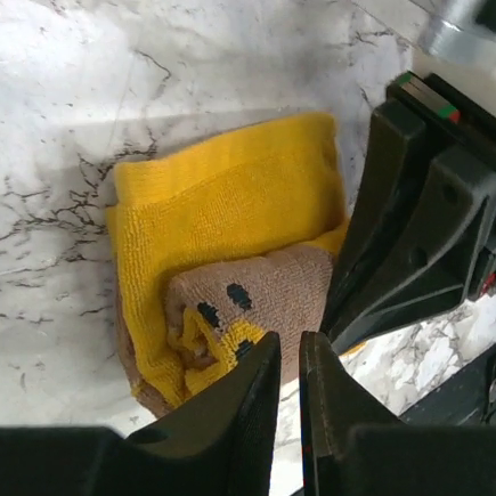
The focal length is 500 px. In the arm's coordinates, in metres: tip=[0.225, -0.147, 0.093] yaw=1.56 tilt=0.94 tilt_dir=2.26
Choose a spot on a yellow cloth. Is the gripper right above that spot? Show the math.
Yellow cloth: at (237, 198)
Going straight down, the gripper lands at: (207, 305)
Error right in the picture ≈ 0.038 m
Error up in the picture ≈ 0.030 m
Picture right, in the arm's axes = (cos(yaw), sin(yaw)) = (cos(1.56), sin(1.56)) = (0.011, 1.000)
Picture up, in the arm's axes = (-sin(yaw), cos(yaw)) = (-1.000, 0.011)
Move = error right * picture right + error up * picture up = 0.038 * (0.011, 1.000) + 0.030 * (-1.000, 0.011) = (-0.030, 0.038) m
New position = tip + move = (0.225, -0.147) + (-0.030, 0.038) = (0.195, -0.109) m
Distance to move = sqrt((-0.030)^2 + 0.038^2) = 0.048 m
Lined up (within 0.02 m)? 0.048 >= 0.02, so no
